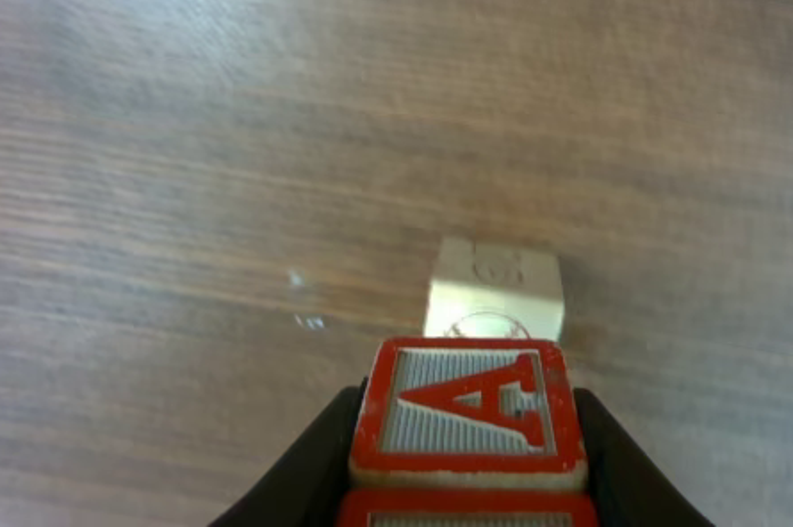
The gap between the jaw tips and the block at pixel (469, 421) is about 0.019 meters.
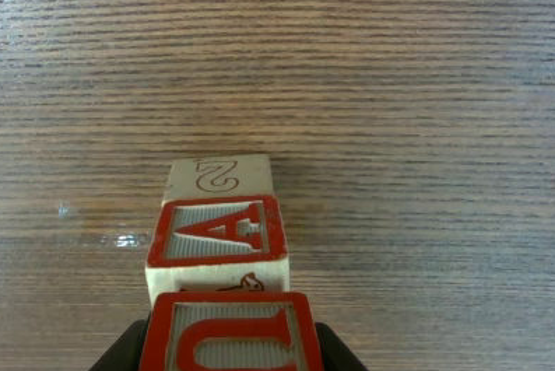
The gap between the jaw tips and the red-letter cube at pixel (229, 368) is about 0.021 meters.
